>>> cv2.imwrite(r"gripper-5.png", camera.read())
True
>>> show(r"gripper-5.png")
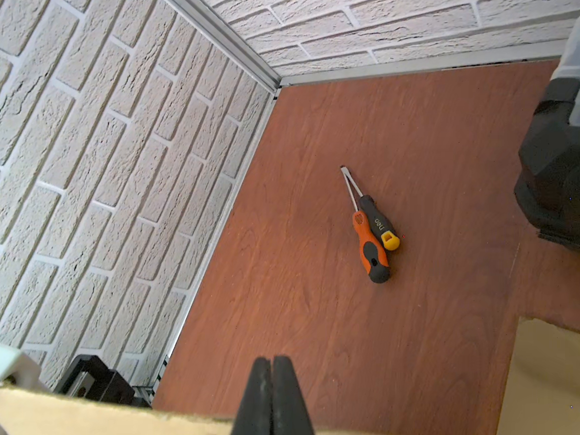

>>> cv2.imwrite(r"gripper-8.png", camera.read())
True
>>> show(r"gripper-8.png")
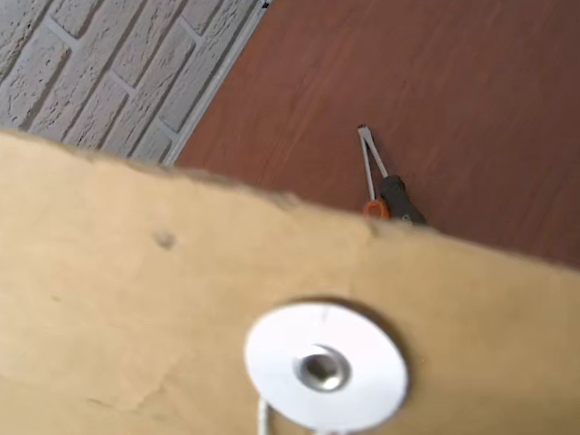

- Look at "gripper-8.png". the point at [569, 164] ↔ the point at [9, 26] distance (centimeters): 55.0
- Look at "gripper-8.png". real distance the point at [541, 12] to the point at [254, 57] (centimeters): 31.6
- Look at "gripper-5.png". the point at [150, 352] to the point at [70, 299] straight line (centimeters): 20.5
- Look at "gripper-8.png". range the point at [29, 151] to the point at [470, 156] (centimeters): 39.2
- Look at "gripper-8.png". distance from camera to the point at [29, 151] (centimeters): 6.8
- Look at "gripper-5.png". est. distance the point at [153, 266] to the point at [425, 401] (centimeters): 53.8
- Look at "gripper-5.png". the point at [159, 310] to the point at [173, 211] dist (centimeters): 20.0
